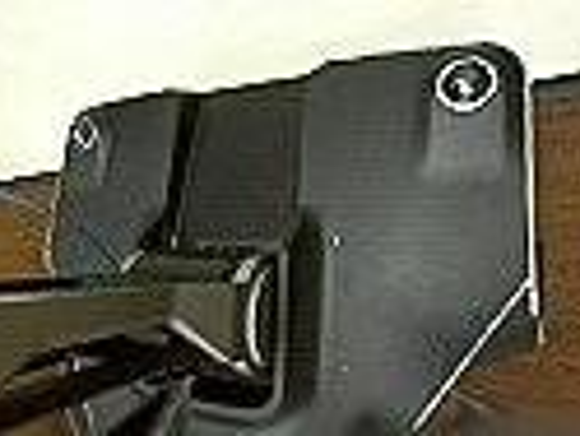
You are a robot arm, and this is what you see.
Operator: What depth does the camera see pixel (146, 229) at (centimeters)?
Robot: Approx. 55cm.
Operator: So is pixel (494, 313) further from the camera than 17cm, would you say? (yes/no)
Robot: Yes.
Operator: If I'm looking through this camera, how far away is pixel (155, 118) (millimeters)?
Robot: Approx. 594mm.
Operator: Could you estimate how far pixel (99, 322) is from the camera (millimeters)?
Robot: Approx. 258mm.
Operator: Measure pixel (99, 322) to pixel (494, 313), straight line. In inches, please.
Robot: Approx. 13in.
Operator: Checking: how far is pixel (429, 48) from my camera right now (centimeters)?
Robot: Approx. 45cm.
